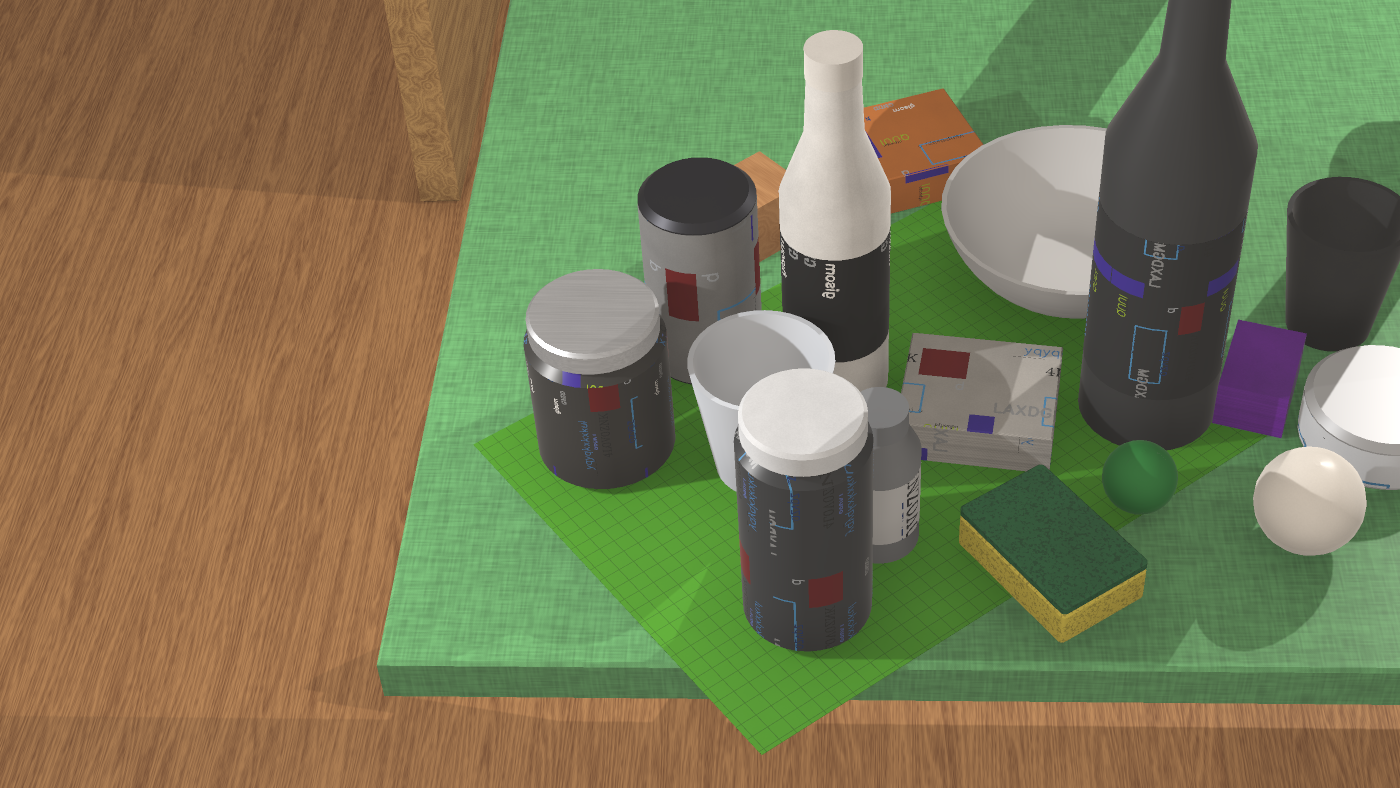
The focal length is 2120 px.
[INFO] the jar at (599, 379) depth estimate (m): 1.11
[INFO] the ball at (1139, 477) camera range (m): 1.12
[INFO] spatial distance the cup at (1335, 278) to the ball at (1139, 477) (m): 0.17
